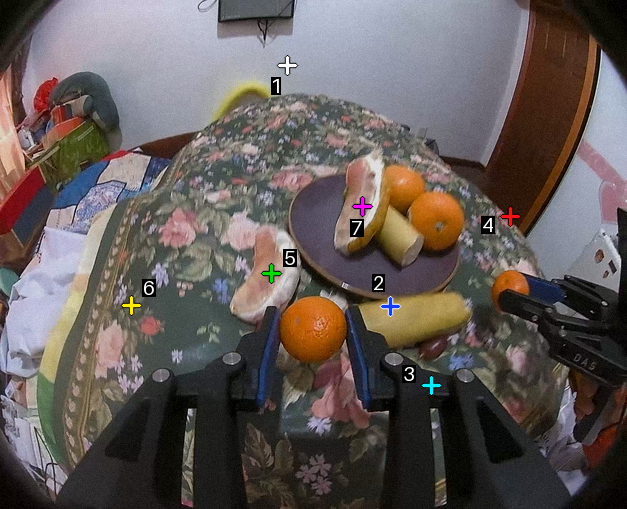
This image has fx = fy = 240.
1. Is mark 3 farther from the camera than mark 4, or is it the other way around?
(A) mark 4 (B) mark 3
(A) mark 4
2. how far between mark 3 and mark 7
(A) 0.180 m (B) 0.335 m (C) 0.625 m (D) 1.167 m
(A) 0.180 m
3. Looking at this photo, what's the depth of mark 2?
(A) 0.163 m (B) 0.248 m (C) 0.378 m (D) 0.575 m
(A) 0.163 m
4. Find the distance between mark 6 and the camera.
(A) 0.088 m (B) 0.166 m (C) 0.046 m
(B) 0.166 m
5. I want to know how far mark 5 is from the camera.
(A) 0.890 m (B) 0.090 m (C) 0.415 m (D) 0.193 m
(D) 0.193 m
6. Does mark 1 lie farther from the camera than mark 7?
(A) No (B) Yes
(B) Yes
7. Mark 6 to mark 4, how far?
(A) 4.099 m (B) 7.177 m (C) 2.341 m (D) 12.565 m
(C) 2.341 m
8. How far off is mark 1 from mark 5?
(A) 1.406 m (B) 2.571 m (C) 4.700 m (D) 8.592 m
(A) 1.406 m
